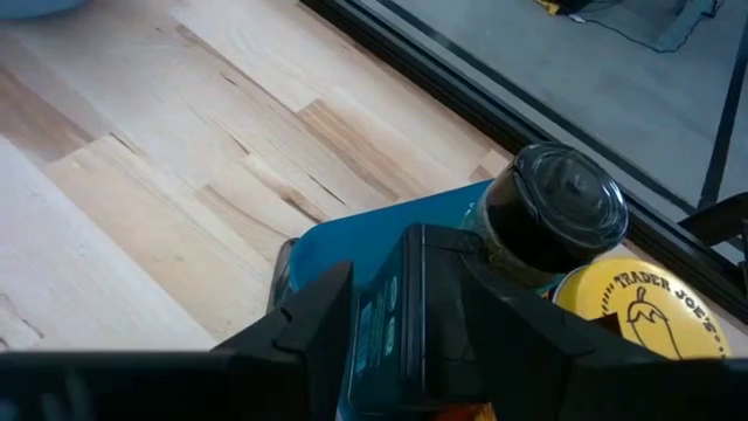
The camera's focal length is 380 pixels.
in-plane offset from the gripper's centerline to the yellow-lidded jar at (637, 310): right 6.3 centimetres, then down 0.7 centimetres
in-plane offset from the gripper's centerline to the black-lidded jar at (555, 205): right 4.8 centimetres, then up 1.5 centimetres
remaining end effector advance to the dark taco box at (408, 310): 0.7 centimetres
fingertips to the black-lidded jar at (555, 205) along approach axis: 2.1 centimetres
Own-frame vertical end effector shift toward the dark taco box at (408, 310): down
